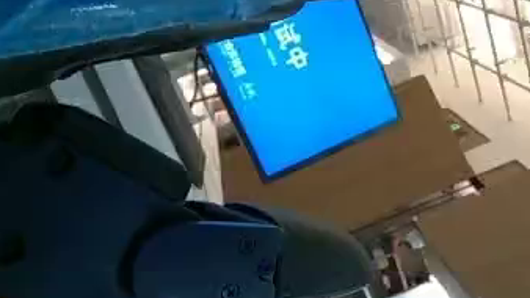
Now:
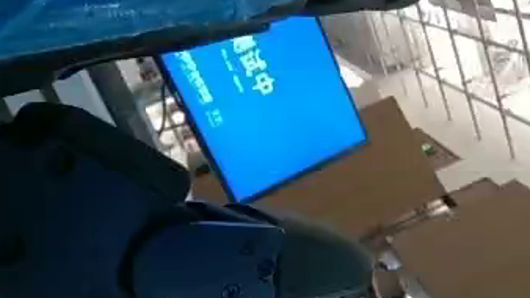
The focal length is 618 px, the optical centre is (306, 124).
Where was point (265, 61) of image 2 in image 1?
[300, 35]
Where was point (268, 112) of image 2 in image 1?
[301, 87]
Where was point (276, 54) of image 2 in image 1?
[310, 28]
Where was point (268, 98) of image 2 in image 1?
[302, 72]
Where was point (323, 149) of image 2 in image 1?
[355, 126]
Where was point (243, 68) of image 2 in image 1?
[277, 41]
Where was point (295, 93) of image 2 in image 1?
[328, 69]
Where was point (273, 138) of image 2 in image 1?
[305, 113]
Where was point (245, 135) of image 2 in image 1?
[276, 109]
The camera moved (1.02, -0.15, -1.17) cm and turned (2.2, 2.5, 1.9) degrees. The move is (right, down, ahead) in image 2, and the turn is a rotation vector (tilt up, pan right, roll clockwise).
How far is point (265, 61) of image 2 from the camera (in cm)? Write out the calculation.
In image 1: (300, 35)
Lens distortion: small
Corrected for the turn = (300, 35) rotated by (-2.2, -2.5, -1.9) degrees = (271, 60)
Parallax in x = 271 - 265 = 6 px, too small to triangulate
Estimated depth ≈ 130.4 cm
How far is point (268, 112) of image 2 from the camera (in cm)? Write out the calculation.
In image 1: (301, 87)
Lens distortion: small
Corrected for the turn = (301, 87) rotated by (-2.2, -2.5, -1.9) degrees = (273, 111)
Parallax in x = 273 - 268 = 5 px, too small to triangulate
Estimated depth ≈ 132.7 cm
